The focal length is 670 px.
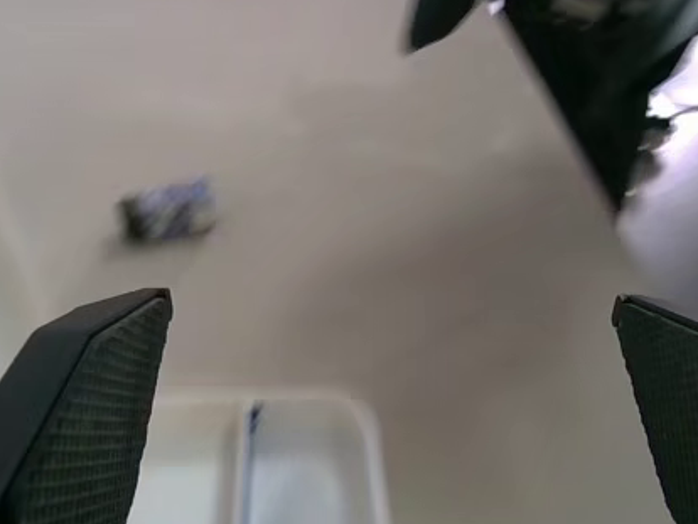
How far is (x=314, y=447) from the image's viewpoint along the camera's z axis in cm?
20.7

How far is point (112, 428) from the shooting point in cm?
7.8

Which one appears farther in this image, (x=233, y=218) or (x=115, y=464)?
(x=233, y=218)

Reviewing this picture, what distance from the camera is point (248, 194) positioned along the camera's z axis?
12.53 inches

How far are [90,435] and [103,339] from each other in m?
0.011

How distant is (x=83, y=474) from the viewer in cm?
6.9

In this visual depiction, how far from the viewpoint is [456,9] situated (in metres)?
0.252

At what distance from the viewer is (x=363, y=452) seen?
20.6 cm

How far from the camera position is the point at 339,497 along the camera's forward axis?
19.5 cm

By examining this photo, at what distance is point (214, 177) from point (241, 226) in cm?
4.4

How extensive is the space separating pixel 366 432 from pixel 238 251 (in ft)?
0.353

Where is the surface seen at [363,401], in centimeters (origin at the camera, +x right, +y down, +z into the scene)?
(0.4, 4.7, 22.3)

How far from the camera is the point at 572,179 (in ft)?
1.090

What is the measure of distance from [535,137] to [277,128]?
141mm

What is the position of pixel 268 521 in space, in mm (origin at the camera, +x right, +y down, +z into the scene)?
(-23, 74, 189)

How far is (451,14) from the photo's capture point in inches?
9.91

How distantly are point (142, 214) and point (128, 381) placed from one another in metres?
0.215

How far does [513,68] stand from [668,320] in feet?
1.212

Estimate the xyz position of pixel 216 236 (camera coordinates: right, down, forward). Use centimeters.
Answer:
(-5.9, -1.1, 29.3)
